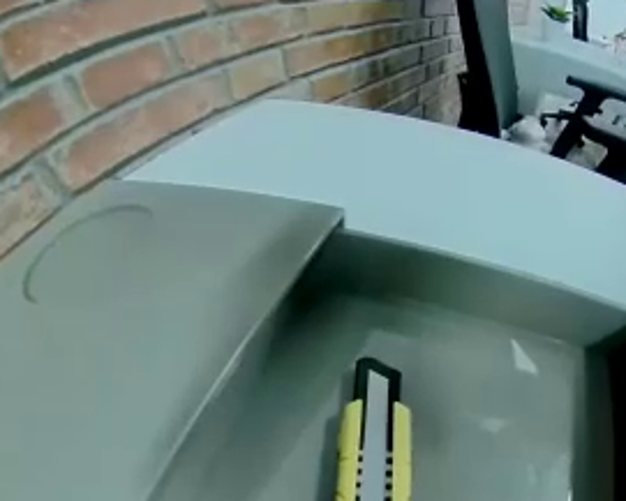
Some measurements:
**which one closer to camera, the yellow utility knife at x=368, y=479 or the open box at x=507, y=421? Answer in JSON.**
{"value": "yellow utility knife"}

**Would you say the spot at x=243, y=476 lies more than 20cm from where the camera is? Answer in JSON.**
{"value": false}

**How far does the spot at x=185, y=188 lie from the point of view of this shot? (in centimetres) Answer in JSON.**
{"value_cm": 20.9}

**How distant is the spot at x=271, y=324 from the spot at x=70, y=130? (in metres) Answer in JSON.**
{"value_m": 0.313}

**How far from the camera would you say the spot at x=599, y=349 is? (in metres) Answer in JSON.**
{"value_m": 0.143}

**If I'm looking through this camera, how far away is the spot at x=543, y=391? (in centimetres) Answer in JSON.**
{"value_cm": 13.2}

